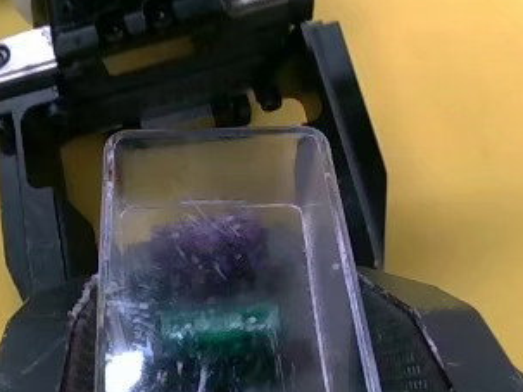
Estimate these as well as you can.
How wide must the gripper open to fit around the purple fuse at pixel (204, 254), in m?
0.018 m.
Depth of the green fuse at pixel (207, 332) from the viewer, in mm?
99 mm.
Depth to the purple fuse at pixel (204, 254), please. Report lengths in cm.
10.8 cm.
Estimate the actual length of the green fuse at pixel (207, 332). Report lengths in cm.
1.7 cm.
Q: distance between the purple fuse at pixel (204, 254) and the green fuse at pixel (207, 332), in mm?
14 mm.
